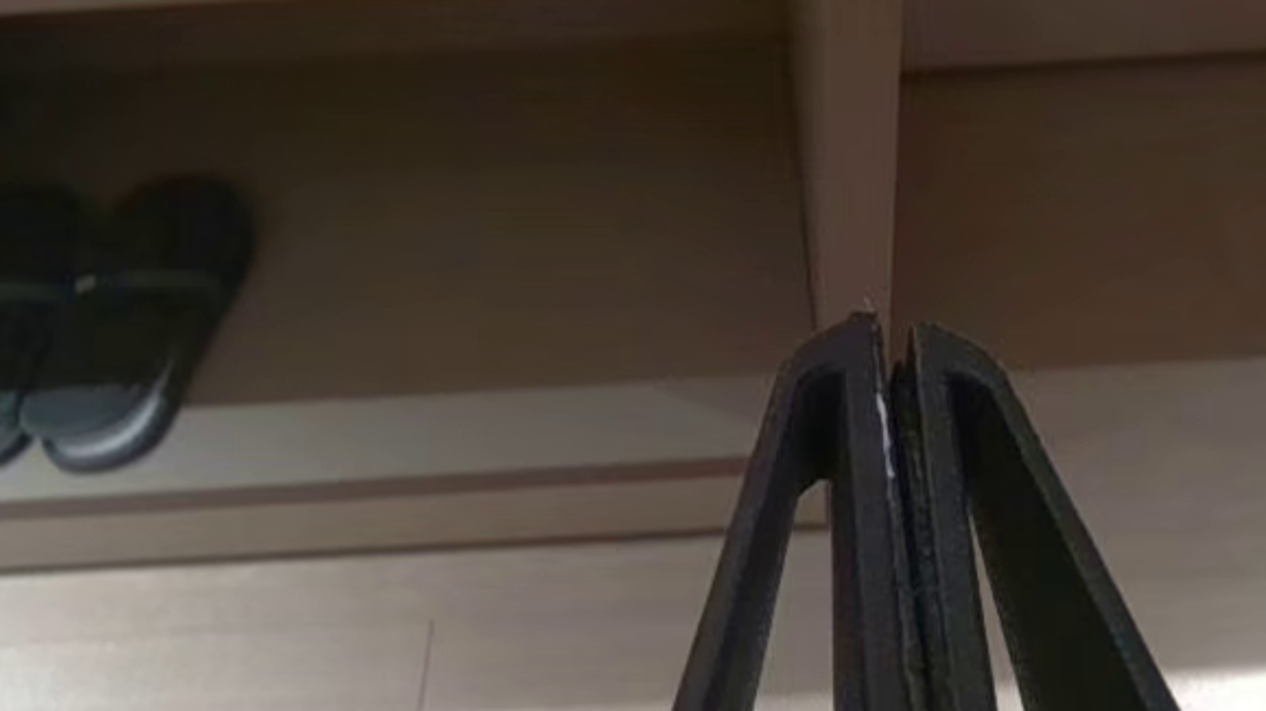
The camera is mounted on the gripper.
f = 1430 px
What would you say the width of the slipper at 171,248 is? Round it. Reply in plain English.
The breadth of the slipper at 171,248 is about 0.10 m.
